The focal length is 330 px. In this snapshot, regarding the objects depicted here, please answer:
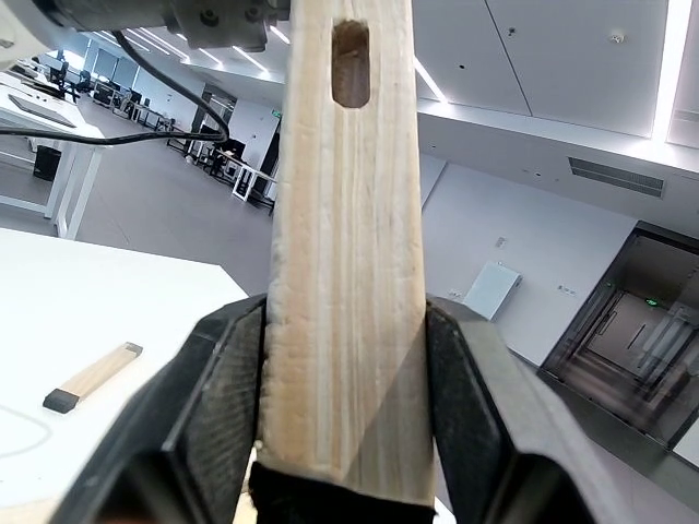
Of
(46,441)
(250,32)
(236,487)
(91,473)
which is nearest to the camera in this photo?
(91,473)

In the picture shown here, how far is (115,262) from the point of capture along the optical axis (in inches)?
25.73

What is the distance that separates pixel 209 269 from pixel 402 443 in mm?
856

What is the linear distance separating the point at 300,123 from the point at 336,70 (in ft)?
0.086

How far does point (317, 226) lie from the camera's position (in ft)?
0.285

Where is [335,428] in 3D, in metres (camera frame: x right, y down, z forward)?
(-0.003, 0.034, 0.075)

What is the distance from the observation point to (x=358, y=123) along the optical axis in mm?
94

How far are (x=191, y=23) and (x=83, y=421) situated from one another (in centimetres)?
36.4

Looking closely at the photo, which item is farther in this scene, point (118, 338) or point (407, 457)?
point (118, 338)

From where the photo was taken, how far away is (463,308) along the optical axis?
80 mm

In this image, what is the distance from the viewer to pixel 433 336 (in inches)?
3.09

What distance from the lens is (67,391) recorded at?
342 mm

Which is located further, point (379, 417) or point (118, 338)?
point (118, 338)

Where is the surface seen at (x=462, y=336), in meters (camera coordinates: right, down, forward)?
(0.023, 0.011, 0.067)

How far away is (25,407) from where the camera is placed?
12.19 inches

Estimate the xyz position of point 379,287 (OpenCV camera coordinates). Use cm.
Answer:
(0.8, 0.2, 8.4)

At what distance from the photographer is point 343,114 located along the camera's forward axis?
0.310ft

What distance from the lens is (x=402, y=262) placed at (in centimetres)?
8.6

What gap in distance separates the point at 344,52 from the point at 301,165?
0.146 feet

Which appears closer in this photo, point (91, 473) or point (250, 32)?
point (91, 473)

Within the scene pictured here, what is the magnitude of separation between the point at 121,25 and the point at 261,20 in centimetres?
7.0

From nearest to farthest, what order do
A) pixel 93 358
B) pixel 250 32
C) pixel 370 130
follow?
pixel 370 130 → pixel 250 32 → pixel 93 358
